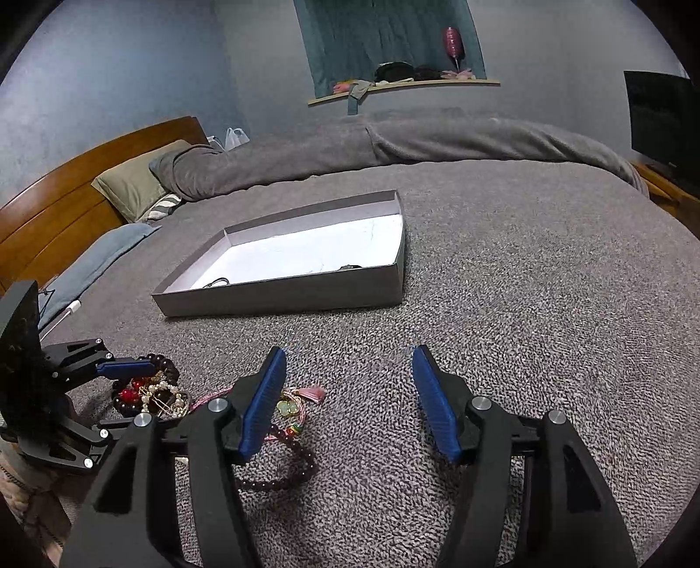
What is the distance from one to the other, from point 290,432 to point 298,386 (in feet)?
0.112

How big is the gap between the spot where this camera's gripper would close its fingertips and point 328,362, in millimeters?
49

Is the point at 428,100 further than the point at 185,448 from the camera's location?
Yes

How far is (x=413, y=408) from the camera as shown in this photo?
131 mm

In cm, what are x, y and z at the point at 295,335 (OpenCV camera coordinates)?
(-4.0, 3.8, 20.4)

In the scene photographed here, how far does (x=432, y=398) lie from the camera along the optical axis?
0.290 ft

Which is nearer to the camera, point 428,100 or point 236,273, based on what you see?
point 236,273

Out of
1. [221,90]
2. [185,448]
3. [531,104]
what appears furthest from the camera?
[221,90]

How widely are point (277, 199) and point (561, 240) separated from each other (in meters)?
0.590

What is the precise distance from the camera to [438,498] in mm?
87

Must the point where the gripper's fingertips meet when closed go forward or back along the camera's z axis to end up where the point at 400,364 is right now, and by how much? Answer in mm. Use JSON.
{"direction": "forward", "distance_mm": 29}

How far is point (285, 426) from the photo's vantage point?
13.8 centimetres

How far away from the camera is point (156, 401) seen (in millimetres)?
161

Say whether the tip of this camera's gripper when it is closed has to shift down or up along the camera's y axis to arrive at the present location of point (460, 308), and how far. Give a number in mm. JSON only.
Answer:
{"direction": "up", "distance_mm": 20}

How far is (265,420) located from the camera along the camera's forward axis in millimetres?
84

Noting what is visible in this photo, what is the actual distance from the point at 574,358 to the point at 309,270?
0.837 feet

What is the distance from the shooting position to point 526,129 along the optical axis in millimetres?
481

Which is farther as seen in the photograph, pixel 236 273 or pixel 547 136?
pixel 547 136

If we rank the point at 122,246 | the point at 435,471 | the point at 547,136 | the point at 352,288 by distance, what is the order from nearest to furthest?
the point at 435,471, the point at 352,288, the point at 547,136, the point at 122,246

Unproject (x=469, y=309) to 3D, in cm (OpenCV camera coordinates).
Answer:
(8.8, 1.7, 18.1)

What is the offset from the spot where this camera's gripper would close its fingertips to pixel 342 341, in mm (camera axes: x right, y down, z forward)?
(-4, 2, 57)

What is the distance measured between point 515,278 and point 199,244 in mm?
550

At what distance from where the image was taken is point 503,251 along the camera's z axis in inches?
9.01

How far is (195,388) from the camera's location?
0.584ft

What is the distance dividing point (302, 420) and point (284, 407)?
0.051ft

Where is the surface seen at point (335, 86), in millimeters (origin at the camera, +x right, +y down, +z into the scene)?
(-100, -1696, 1827)
